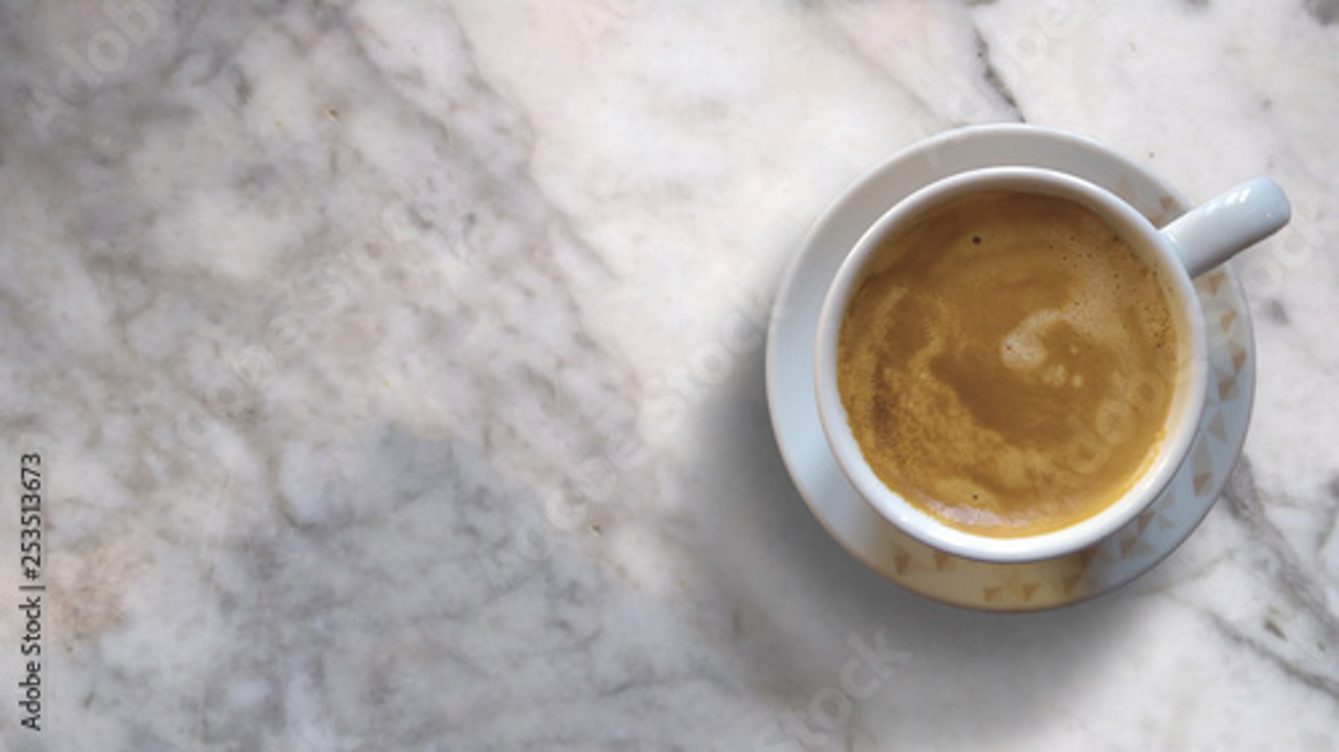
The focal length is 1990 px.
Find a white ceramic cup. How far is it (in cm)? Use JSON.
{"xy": [1152, 247], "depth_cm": 51.3}
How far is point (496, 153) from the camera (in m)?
0.59
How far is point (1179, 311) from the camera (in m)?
0.52
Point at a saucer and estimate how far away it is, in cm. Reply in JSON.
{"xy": [890, 539], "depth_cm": 55.2}
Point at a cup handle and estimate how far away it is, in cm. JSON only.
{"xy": [1227, 223], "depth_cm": 50.7}
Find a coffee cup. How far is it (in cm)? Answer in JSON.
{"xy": [1024, 354], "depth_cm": 53.2}
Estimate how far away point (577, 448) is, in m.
0.59
